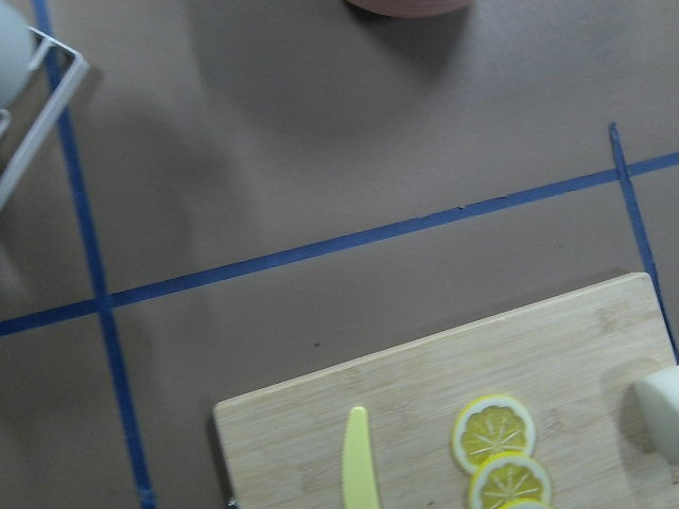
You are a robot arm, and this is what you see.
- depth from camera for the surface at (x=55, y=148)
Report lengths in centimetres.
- around 34.3 cm
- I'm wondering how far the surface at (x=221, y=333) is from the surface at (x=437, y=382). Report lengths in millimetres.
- around 154 mm
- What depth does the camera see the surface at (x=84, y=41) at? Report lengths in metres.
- around 0.352 m
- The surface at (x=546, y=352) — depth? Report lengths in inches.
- around 14.0 in
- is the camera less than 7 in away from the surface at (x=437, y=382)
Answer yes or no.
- no
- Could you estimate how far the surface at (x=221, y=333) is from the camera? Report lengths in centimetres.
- around 34.4 cm
